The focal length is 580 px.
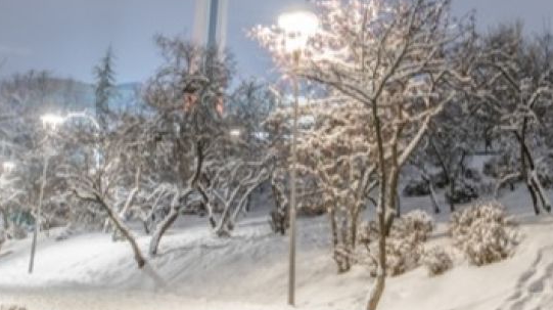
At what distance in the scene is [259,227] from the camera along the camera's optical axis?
25.5 metres

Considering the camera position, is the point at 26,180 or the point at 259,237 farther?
the point at 26,180

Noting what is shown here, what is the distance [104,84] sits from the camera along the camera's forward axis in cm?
6619

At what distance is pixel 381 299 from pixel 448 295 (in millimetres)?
1651

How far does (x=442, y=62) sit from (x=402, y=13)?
51.6 inches

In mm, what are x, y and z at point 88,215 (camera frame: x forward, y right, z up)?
(35260, -10417, -3472)

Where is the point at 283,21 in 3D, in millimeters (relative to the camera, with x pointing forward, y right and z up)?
(11380, 218, 2589)

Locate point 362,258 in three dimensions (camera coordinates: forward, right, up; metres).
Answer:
(14.32, 2.23, -2.60)

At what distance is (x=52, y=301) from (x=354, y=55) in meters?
9.61

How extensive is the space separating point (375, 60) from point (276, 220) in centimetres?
1294

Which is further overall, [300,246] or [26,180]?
[26,180]

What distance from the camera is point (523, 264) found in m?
11.2

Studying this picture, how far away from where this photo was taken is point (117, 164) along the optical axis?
24824mm

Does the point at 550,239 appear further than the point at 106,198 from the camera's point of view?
No

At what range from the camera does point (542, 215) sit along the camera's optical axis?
14.9 m

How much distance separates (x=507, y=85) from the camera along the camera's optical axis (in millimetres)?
18255

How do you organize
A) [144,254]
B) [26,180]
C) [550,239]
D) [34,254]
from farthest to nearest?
[26,180] → [34,254] → [144,254] → [550,239]

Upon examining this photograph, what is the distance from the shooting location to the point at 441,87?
50.5 feet

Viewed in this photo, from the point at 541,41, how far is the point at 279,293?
62.1 ft

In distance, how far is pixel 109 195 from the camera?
24.7 m

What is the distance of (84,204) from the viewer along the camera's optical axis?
3202 cm

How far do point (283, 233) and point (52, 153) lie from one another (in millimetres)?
11475

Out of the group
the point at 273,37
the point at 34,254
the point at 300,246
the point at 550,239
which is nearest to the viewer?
the point at 550,239
